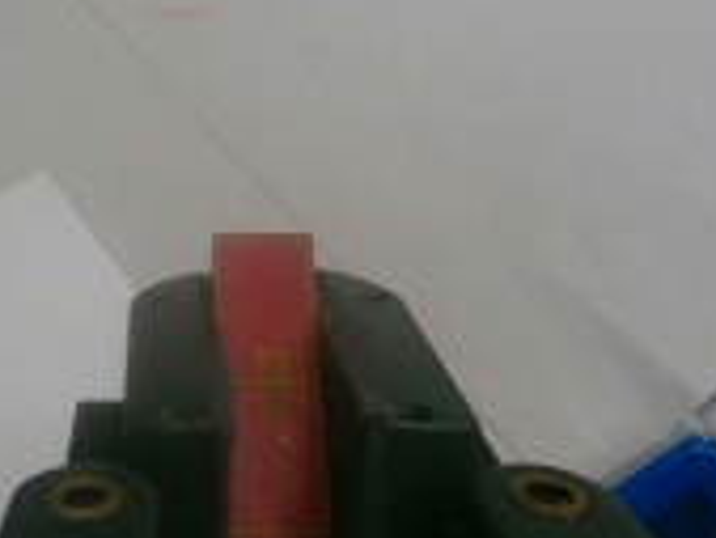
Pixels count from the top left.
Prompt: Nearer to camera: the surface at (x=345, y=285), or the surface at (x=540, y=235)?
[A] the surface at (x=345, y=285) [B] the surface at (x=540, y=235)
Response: A

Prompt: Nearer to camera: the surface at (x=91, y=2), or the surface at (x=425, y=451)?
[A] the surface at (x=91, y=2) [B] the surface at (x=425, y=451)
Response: B

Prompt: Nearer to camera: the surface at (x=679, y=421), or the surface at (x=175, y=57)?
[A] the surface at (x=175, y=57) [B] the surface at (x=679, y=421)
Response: B

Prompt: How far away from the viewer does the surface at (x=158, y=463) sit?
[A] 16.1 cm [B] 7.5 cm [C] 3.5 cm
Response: B

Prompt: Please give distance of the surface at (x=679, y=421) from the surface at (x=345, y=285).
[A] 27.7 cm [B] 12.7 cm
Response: B

